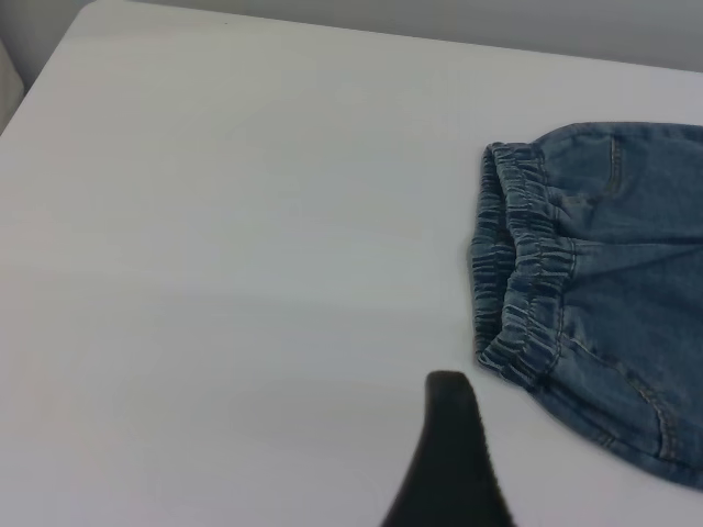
point x=246, y=369 vs point x=81, y=120, which is further away
Of point x=246, y=369 and point x=81, y=120, the camera is farther from point x=81, y=120.

depth from camera for point x=427, y=105
Along the camera's viewing axis, point x=427, y=105 is 68.0 centimetres out.

Depth estimate for point x=301, y=60, please.
The estimated depth of point x=301, y=60 from the camera is 70.4 centimetres.

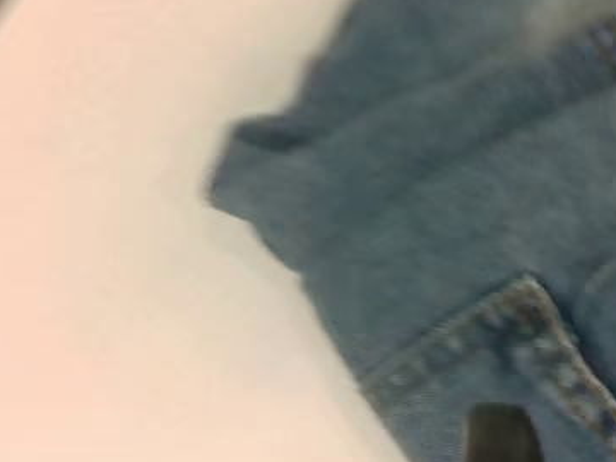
point x=278, y=240 vs point x=67, y=132, which is further away
Of point x=278, y=240 and point x=67, y=132, the camera is farther from point x=67, y=132.

depth from camera for point x=589, y=408
Along the camera's viewing axis, point x=589, y=408 is 27.5 centimetres out.

Depth estimate for point x=507, y=401, please.
The estimated depth of point x=507, y=401 from the camera is 28.7 centimetres.

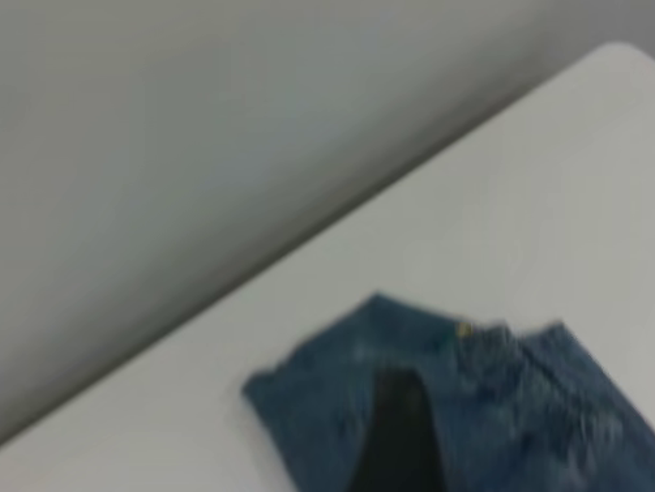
point x=326, y=491 vs point x=593, y=115, which is further away
Of point x=326, y=491 and point x=593, y=115, the camera is farther from point x=593, y=115.

depth from camera for point x=50, y=30
Along the camera's viewing axis, point x=50, y=30 is 54.1 centimetres out.

Depth estimate for point x=172, y=397, please.
The estimated depth of point x=172, y=397 from the camera is 75.0 centimetres.

